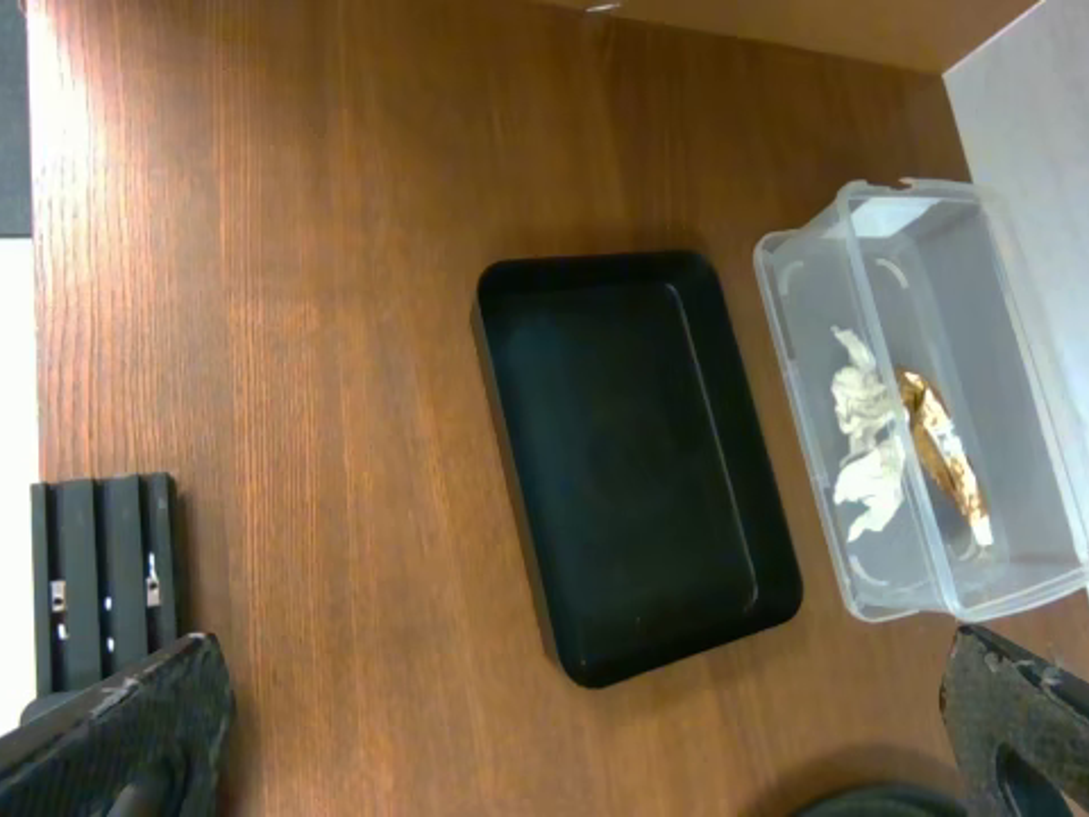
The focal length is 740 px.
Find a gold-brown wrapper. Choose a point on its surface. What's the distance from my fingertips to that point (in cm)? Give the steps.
Where the fingertips would meet: pixel (587, 671), depth ~ 9.5 cm
Gold-brown wrapper: pixel (947, 468), depth ~ 60.2 cm
Ahead = object depth - fingertip depth = 60.2 - 9.5 = 50.7 cm
Right of the fingertips ~ 29.0 cm
Down from the fingertips ~ 1.4 cm
Distance = sqrt(ahead**2 + right**2 + down**2) = sqrt(50.7**2 + 29.0**2 + 1.4**2) = 58.4 cm
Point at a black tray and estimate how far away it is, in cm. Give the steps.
Location: (645, 495)
Opposite edges: (581, 260), (686, 655)
Span in the image = sqrt((686 - 581)**2 + (655 - 260)**2) = 409 px
Physical span ~ 28.0 cm
Distance from the camera = focal length * physical span / span in the image = 740 * 28.0 / 409 = 50.7 cm
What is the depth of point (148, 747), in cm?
7.8
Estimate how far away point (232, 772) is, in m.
0.377
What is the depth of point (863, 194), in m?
0.557
